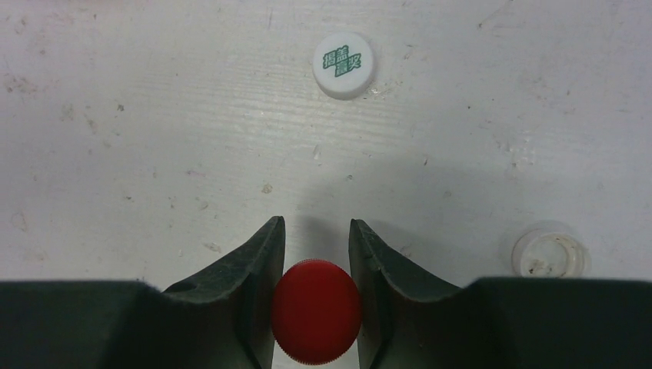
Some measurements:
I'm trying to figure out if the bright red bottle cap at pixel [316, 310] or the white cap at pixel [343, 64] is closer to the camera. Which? Checking the bright red bottle cap at pixel [316, 310] against the white cap at pixel [343, 64], the one with less depth is the bright red bottle cap.
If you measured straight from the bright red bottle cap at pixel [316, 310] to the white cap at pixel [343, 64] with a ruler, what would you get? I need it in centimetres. The Euclidean distance from the bright red bottle cap at pixel [316, 310] to the white cap at pixel [343, 64] measures 11 cm.
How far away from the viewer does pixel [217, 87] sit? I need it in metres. From the viewpoint of this photo, pixel [217, 87] is 0.17 m away.
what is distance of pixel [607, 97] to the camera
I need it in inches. Pixel [607, 97] sits 6 in from the camera.
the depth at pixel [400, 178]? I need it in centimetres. The camera is separated from pixel [400, 178] by 17 cm.
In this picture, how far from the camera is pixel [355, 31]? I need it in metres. The depth of pixel [355, 31] is 0.16 m.
